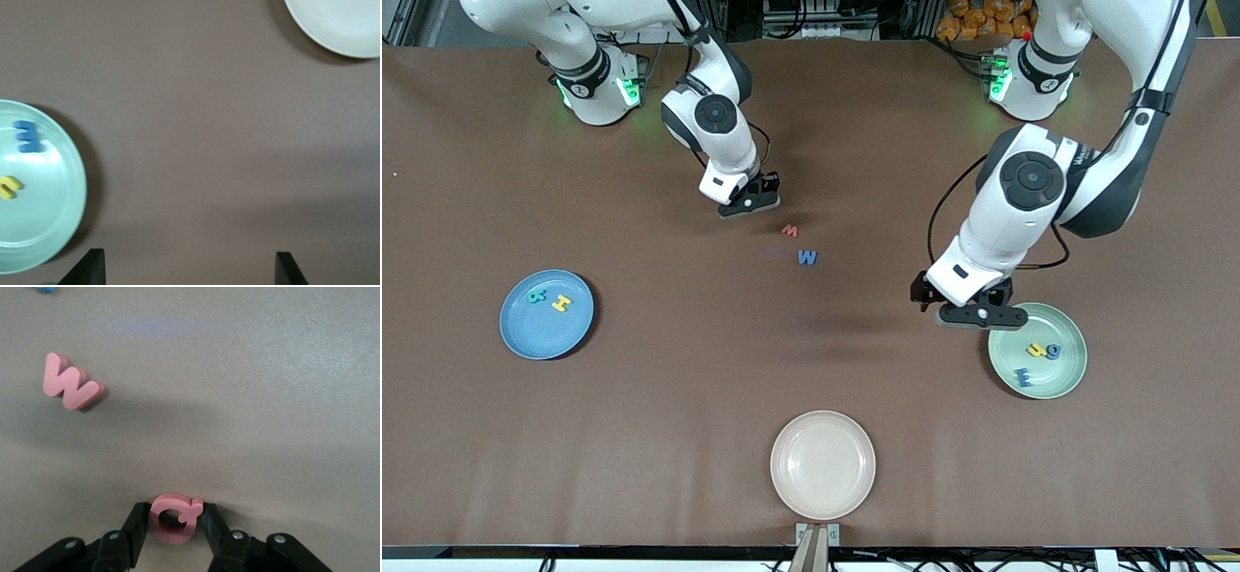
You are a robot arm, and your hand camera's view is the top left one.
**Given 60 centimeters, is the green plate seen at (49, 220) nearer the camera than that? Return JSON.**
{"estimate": true}

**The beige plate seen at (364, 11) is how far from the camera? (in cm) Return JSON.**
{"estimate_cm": 34.4}

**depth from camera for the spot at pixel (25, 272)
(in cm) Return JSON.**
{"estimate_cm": 36.3}

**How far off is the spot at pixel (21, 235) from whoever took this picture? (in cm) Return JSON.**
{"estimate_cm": 35.6}

